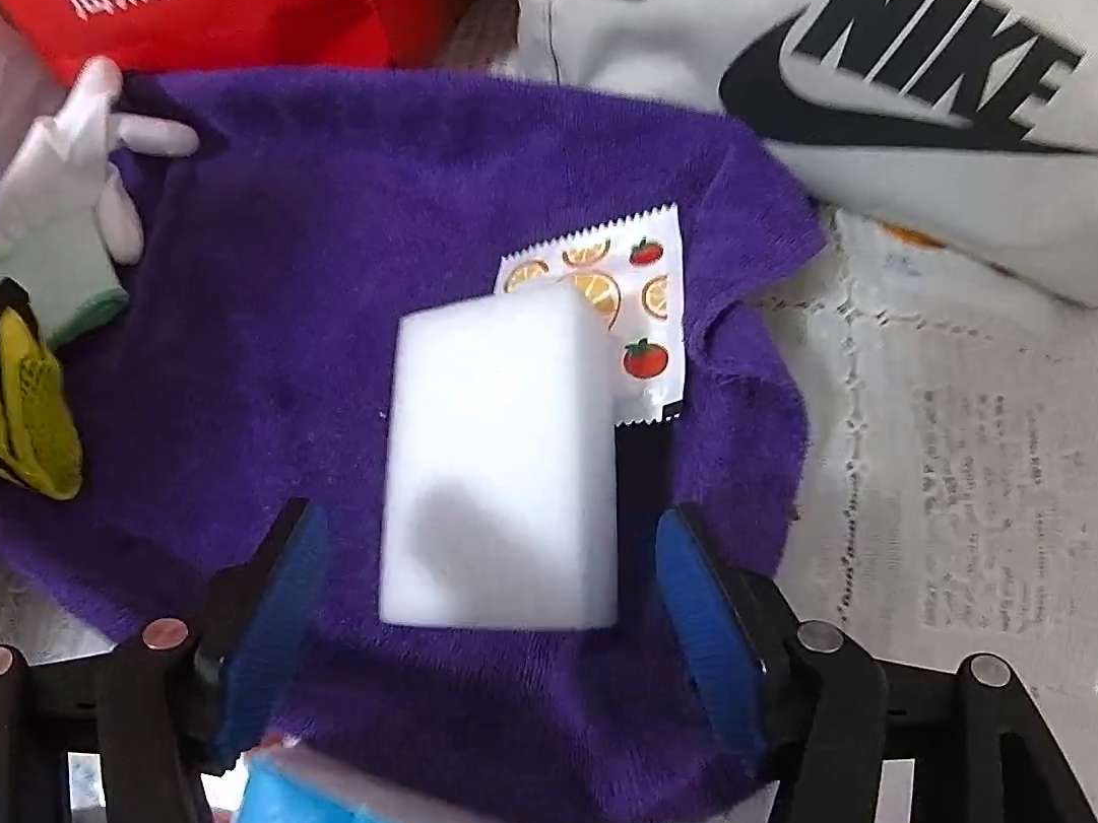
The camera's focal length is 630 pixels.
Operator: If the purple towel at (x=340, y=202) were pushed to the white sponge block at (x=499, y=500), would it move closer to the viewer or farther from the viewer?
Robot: closer
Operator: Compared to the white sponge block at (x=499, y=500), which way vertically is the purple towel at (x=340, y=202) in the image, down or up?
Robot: up
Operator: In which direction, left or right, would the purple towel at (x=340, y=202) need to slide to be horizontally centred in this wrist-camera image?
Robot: right
